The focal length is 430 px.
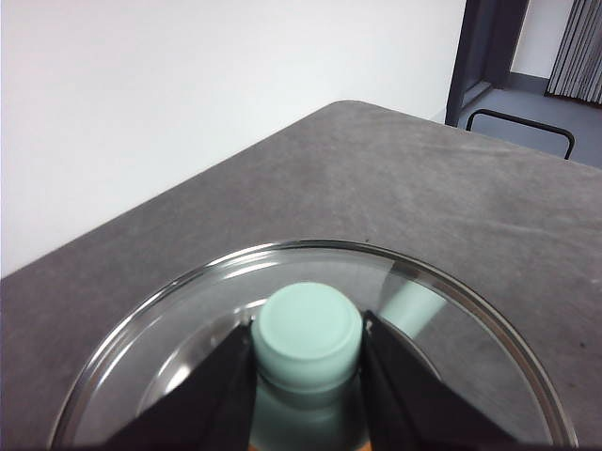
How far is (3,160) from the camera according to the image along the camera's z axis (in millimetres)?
436

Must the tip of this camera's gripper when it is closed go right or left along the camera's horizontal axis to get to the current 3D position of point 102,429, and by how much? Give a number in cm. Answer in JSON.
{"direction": "left", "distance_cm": 6.7}

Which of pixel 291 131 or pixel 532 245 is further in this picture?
pixel 291 131

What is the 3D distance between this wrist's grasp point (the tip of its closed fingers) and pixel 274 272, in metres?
0.074

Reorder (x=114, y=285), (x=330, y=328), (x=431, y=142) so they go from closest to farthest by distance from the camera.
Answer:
1. (x=330, y=328)
2. (x=114, y=285)
3. (x=431, y=142)

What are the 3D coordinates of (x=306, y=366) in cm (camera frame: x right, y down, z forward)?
(0.0, 3.2, 9.7)

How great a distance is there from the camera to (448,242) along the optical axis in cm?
52.9

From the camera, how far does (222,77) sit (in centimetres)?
62.2

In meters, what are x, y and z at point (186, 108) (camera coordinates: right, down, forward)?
(-0.167, -0.163, 0.592)

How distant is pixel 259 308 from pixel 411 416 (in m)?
0.110

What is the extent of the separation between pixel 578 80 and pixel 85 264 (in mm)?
3134

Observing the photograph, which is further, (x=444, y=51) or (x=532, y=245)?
(x=444, y=51)

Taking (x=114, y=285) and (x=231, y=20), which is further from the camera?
(x=231, y=20)

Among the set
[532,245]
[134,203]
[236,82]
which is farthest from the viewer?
[236,82]

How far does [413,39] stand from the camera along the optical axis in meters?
1.046

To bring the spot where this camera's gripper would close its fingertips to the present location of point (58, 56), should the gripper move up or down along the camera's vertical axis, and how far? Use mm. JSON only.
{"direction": "up", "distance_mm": 204}

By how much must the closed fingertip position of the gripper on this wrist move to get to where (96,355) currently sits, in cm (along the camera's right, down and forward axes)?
(-7.3, 1.5, 2.3)

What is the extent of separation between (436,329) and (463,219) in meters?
0.195

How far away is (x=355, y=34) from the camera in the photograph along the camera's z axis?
0.842 m

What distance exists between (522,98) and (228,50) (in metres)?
2.803

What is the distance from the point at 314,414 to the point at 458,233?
481mm

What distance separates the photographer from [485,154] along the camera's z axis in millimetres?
704

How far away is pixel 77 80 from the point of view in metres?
0.465

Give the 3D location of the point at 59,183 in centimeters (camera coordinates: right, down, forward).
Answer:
(-28.4, -4.9, 49.2)

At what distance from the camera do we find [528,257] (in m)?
0.508

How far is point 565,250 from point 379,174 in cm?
26.7

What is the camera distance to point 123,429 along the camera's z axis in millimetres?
72
